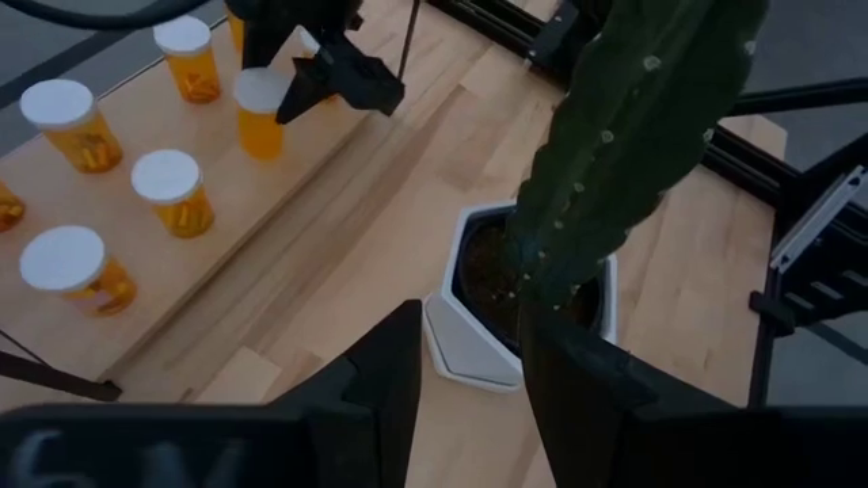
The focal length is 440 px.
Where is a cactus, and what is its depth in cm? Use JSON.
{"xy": [661, 69], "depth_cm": 15.6}
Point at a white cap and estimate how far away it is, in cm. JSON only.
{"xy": [64, 255], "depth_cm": 27.8}
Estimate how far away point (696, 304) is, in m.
0.52
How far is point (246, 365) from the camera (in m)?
0.38
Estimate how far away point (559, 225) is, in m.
0.23
